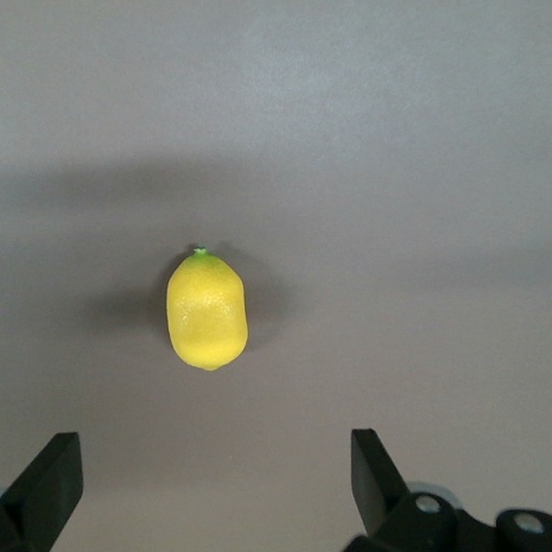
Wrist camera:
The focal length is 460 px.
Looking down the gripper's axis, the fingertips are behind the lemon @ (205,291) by 15.9 centimeters.
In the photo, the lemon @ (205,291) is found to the left of the gripper.
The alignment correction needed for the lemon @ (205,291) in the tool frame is 1.6 centimeters to the left and 2.6 centimeters up.
